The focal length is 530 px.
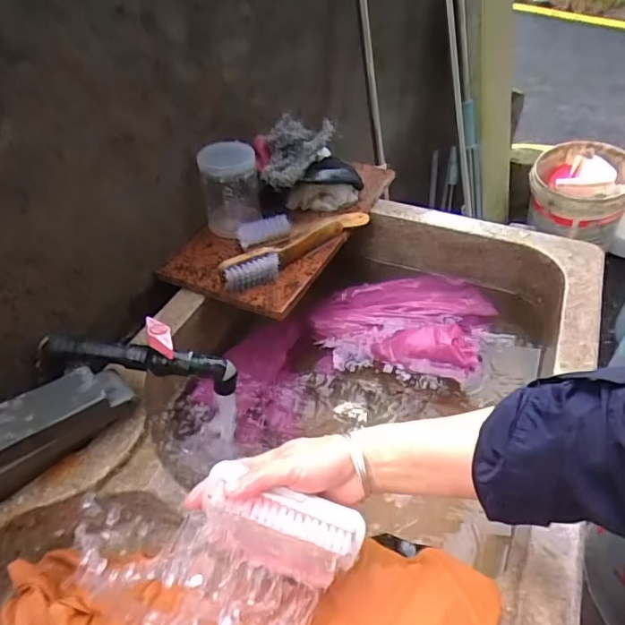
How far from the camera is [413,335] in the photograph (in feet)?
2.521

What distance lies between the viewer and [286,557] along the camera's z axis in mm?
418

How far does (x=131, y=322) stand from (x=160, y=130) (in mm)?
262

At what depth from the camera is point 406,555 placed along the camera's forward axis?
510 mm

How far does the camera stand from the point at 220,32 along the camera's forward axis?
729 millimetres

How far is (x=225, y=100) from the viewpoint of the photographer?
0.786m

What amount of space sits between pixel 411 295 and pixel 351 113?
558 mm

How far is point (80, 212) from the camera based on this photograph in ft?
1.893

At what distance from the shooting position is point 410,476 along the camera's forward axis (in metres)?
0.427

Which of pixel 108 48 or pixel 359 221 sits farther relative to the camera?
pixel 359 221

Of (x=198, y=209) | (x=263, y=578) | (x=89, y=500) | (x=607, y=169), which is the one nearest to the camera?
(x=263, y=578)

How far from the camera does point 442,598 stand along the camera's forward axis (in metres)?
0.451

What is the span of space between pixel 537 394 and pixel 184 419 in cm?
44.5

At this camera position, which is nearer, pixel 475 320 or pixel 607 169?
pixel 475 320

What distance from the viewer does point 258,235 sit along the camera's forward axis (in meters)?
0.766

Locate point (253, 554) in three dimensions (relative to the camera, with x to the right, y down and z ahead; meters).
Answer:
(-0.046, 0.191, 0.418)

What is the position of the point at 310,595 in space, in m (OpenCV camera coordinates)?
(-0.002, 0.224, 0.421)

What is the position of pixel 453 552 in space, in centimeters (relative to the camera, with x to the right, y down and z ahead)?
(15.0, 25.5, 56.4)

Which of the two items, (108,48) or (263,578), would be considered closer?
(263,578)

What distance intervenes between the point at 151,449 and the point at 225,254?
310mm

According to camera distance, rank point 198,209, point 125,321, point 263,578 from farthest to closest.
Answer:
point 198,209 > point 125,321 > point 263,578

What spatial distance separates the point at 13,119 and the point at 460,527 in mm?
597

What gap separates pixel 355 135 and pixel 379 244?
48.4 centimetres
